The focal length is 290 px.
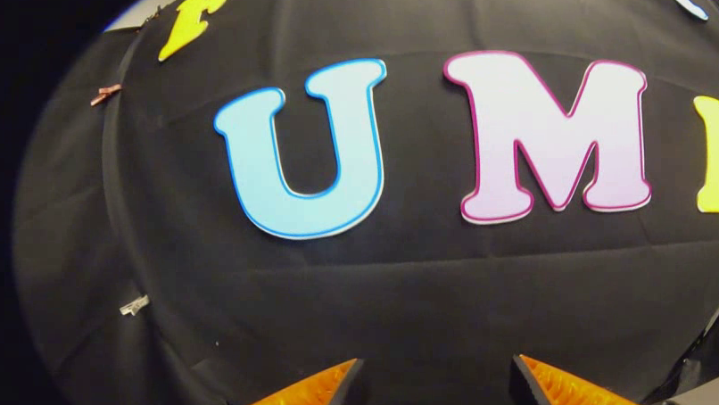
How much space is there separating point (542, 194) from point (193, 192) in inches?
26.23

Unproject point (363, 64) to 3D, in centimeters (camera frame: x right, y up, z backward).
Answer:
(-1.0, 25.6, -42.7)

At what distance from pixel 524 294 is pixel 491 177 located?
24.9 centimetres

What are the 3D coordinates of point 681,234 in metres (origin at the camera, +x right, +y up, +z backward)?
(0.631, -0.036, -0.312)

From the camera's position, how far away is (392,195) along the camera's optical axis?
45.9cm

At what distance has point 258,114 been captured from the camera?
19.05 inches

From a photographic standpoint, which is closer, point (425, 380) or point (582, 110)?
point (582, 110)

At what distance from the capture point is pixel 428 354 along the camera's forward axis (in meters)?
0.495

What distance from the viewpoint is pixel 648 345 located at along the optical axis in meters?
0.356

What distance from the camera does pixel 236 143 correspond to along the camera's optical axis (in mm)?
503

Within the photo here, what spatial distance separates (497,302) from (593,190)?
0.288 meters

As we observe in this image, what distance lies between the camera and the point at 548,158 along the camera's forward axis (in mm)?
386

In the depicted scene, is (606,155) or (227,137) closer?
(606,155)

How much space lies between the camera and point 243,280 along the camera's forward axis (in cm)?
56.6

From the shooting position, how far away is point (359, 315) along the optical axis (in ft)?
1.688

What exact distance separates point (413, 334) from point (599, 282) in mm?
381
